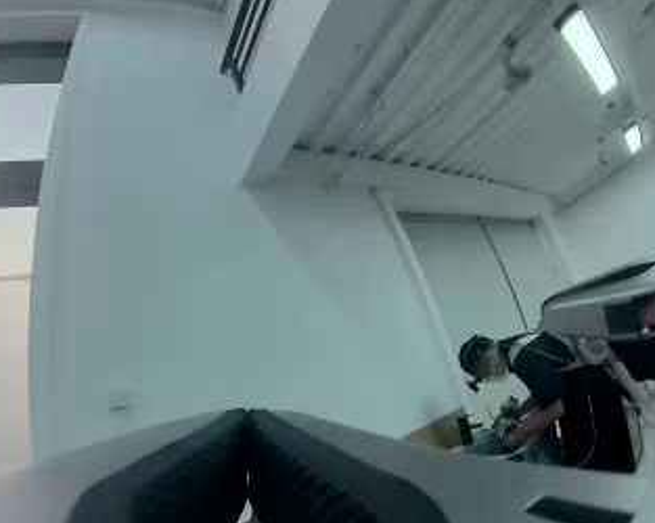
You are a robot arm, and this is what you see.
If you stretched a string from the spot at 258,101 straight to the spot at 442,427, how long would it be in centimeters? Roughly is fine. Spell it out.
two hundred thirty-six centimetres
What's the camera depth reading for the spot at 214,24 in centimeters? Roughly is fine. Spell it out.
three hundred two centimetres
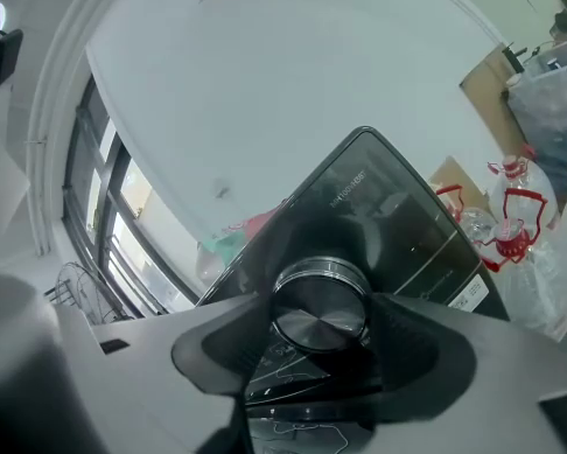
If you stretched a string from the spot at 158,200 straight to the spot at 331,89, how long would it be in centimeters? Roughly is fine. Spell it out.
one hundred eighty-six centimetres
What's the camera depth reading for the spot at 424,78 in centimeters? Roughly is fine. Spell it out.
fifty-five centimetres
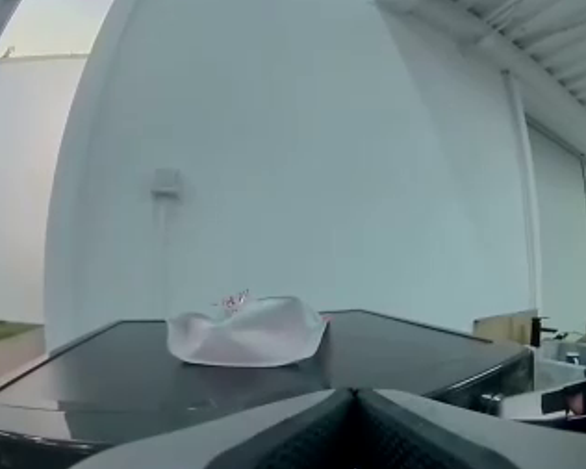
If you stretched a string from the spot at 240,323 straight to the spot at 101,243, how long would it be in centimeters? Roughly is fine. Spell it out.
eighty centimetres
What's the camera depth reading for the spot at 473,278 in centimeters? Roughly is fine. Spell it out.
one hundred twenty-eight centimetres
